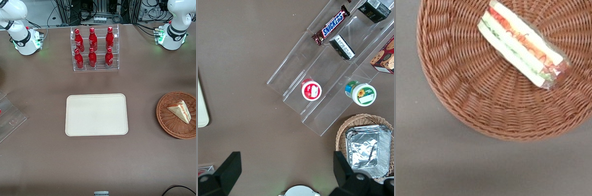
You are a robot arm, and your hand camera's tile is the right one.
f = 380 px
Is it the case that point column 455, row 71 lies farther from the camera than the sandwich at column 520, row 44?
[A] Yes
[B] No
[A]
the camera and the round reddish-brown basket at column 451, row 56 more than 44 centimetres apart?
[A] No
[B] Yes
[B]
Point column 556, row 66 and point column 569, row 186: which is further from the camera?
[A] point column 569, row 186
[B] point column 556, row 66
[A]
